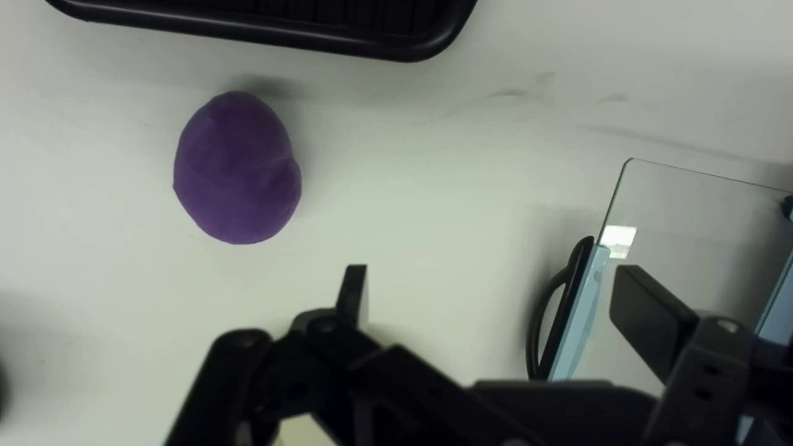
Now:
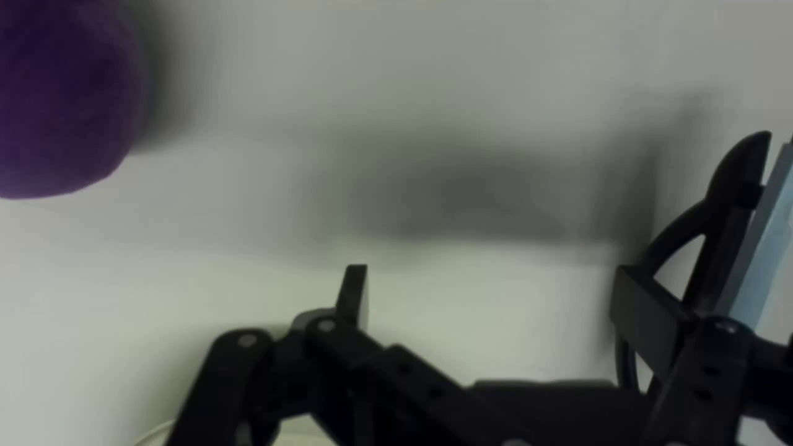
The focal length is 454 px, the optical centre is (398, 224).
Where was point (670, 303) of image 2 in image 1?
on the gripper
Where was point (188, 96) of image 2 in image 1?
[310, 195]
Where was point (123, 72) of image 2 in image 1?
[298, 192]
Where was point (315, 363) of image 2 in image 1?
on the gripper
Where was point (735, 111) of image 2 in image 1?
[592, 220]
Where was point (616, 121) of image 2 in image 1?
[531, 221]
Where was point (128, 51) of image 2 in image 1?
[299, 182]
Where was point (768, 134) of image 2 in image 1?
[592, 239]
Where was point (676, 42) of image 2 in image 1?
[560, 185]
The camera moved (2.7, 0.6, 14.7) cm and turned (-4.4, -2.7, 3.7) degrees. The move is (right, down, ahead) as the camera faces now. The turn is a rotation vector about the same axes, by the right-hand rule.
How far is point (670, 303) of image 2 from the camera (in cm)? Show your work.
Match in image 1: it moves with the camera, so can't triangulate
Estimated depth ≈ 12.8 cm
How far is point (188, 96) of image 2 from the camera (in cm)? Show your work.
Match in image 1: (310, 195)
Lens distortion: small
With the camera's turn undone = (310, 195) rotated by (4.4, 2.7, -3.7) degrees = (329, 165)
Shift in x = 329 - 188 = 141 px
Pixels from centre = 329 - 398 = -69 px
Depth = (focal length × move right - pixels from centre × move ahead) / shift = (454 × 2.7 - (-69) × 14.7) / 141 = (1225.8 - (-1014.3)) / 141 = 2240.1 / 141 = 15.9 cm
